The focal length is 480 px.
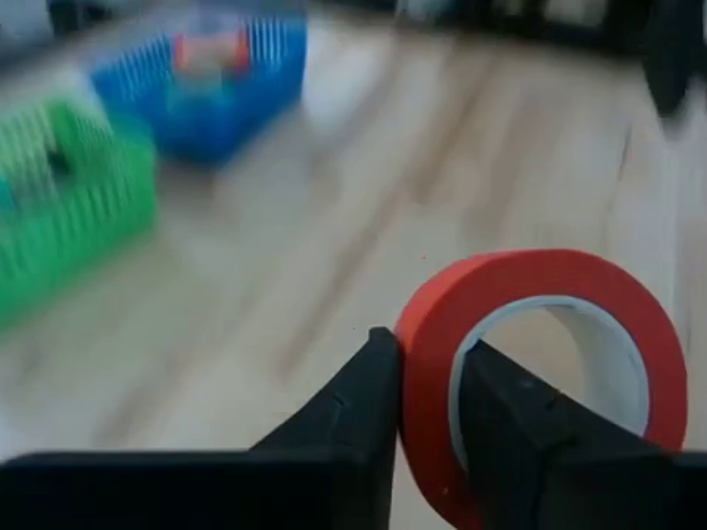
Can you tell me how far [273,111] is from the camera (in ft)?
1.366

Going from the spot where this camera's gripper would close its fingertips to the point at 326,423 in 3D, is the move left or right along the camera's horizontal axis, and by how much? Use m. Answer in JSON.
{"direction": "left", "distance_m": 0.021}

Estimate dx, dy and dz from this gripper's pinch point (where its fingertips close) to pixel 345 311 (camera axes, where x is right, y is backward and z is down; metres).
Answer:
(-0.021, -0.181, 0.008)

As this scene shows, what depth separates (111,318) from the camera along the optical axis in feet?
0.923

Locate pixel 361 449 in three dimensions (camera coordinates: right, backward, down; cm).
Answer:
(0.1, -5.8, 2.3)

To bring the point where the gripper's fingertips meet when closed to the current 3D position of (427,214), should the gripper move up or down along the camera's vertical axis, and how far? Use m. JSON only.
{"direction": "up", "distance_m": 0.058}

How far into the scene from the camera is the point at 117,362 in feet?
0.860

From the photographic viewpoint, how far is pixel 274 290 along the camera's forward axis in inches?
11.75

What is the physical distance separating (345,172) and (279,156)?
0.187ft

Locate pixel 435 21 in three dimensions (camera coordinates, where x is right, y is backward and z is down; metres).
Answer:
(0.093, -0.537, -0.277)

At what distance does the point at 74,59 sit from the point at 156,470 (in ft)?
1.868

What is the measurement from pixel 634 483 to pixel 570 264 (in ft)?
0.203

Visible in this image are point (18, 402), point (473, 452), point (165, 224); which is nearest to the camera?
point (473, 452)

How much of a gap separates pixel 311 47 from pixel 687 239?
413mm

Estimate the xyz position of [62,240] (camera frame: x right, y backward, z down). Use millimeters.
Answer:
(-163, -276, -14)

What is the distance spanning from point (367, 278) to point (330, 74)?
0.895 ft

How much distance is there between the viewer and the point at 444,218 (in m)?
0.350

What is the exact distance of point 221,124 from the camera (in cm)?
35.5

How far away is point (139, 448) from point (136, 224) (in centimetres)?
14.8

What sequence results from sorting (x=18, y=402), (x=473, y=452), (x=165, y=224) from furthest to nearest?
(x=165, y=224) → (x=18, y=402) → (x=473, y=452)

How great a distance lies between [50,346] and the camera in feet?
0.878

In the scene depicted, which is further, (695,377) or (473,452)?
(695,377)

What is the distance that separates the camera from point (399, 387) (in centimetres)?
8.8

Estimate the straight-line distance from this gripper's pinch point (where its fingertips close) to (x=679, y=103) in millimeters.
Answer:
173

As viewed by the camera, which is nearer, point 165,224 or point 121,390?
point 121,390

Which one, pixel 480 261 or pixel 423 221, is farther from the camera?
pixel 423 221

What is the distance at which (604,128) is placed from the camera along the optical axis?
432 mm
